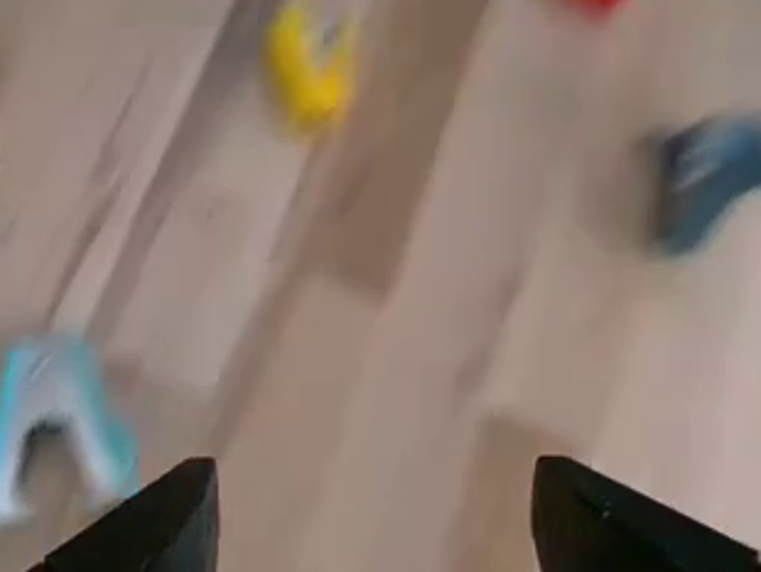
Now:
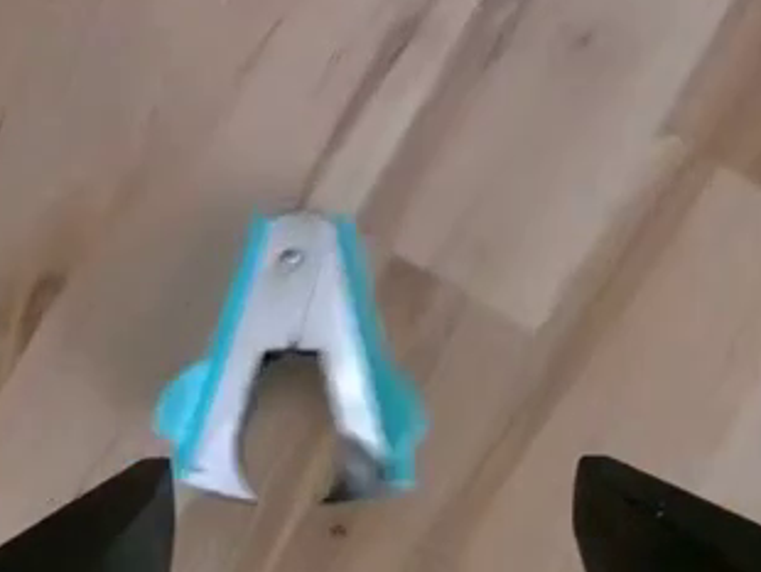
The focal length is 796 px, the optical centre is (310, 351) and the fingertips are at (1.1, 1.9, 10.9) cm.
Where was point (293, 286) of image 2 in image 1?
[44, 383]
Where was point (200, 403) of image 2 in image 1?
out of view
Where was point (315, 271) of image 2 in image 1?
[58, 372]
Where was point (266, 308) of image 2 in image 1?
[27, 399]
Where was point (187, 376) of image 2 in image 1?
out of view
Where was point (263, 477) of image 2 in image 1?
[38, 507]
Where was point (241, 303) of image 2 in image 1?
[9, 398]
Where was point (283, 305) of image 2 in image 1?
[39, 396]
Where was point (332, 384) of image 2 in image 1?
[78, 440]
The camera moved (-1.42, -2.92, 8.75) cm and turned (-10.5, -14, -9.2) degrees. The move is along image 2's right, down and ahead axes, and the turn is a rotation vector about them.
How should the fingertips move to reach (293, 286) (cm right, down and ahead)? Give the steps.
In image 1: (44, 383)
Lens distortion: small
Corrected for the turn = (44, 383) rotated by (10.5, 14, 9.2) degrees = (255, 212)
Shift in y = 212 − 286 = -74 px
Pixels from centre = 212 − 351 = -139 px
Depth = (focal length × move down − pixels from centre × move ahead) / shift = (796 × (-2.92) − (-139) × 8.75) / (-74) = (-2324.32 − (-1216.25)) / (-74) = -1108.07 / (-74) = 15.0 cm
Right of the camera = (x − centre x) × depth / focal length = (293 − 310) × 15.0 / 796 = -0.3 cm
Down from the camera = (y − centre y) × depth / focal length = (286 − 351) × 15.0 / 796 = -1.2 cm
From the fingertips = (right, down, depth) − fingertips = (-0.3, -1.2, 15.0) − (1.1, 1.9, 10.9) = (-1.4, -3.1, 4.1) cm
Is that point where the fingertips would close? no
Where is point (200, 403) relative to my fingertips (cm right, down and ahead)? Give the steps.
In image 1: out of view, so can't triangulate
Depth by eye ≈ 14.4 cm
Right of the camera = (x − centre x) × depth / focal length = (200 − 310) × 14.4 / 796 = -2.0 cm
Down from the camera = (y − centre y) × depth / focal length = (403 − 351) × 14.4 / 796 = 0.9 cm
From the fingertips = (right, down, depth) − fingertips = (-2.0, 0.9, 14.4) − (1.1, 1.9, 10.9) = (-3.1, -1.0, 3.5) cm
Is that point where the fingertips would close? no
